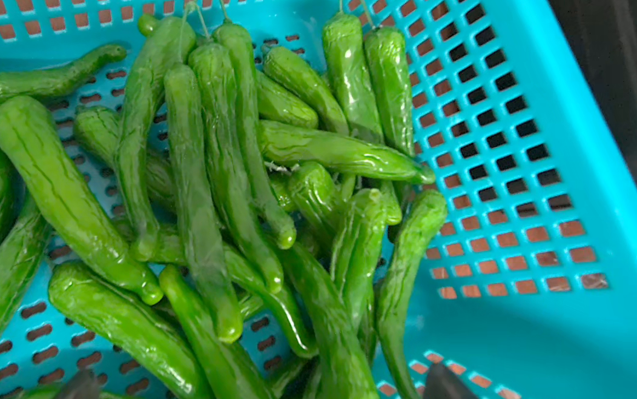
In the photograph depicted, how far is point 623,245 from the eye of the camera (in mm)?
172

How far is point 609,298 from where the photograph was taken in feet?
0.596

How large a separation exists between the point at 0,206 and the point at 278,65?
0.453 ft

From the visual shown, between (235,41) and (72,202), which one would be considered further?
(235,41)

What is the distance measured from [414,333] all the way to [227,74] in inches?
6.32

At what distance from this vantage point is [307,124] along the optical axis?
0.203 m

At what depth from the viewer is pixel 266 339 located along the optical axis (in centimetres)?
20.8

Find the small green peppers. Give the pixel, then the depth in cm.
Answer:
[195,183], 15.8 cm

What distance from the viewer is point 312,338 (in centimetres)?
18.4

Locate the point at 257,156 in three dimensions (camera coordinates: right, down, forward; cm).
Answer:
(-2.9, -1.9, 18.3)

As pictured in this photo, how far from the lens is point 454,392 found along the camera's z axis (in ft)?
0.297

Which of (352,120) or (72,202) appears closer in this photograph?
(72,202)

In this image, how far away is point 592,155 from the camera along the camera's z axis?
0.559 ft

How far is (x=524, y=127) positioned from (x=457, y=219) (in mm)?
52

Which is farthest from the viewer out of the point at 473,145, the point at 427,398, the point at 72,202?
the point at 473,145

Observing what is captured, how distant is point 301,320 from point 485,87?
126 mm

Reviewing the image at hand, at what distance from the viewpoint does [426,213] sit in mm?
201

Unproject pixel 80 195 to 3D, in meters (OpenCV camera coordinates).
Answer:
(-0.092, -0.001, 0.147)
